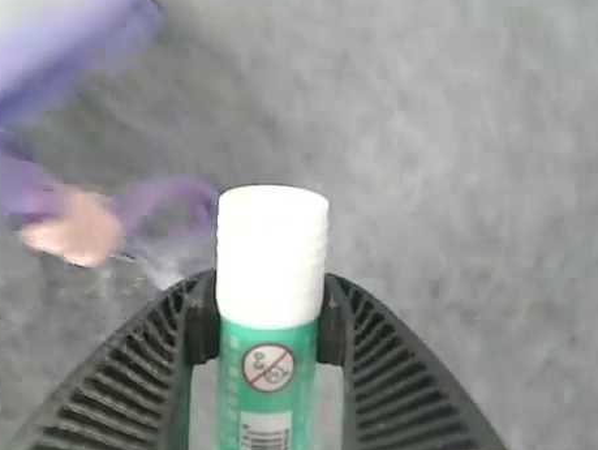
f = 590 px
[request] At what distance from the camera does the glue stick at (272, 261) appear (centimetres)?
[reply] 11.4 centimeters
[request] For this image, determine the depth of the surface at (520, 431). Answer in centimetres.
[reply] 24.3 centimeters
[request] How distant is the glue stick at (272, 261) from the surface at (314, 166) (centimetres)?
[reply] 15.2 centimeters
[request] What's the distance from my viewpoint to the surface at (314, 166) (centimetres)?
[reply] 26.2 centimeters
[request] How far does the camera sit from the surface at (69, 101) (centimetres)?
[reply] 26.4 centimeters
[request] Which sits further from the lens, the surface at (213, 351) or the surface at (275, 7)?
[reply] the surface at (275, 7)
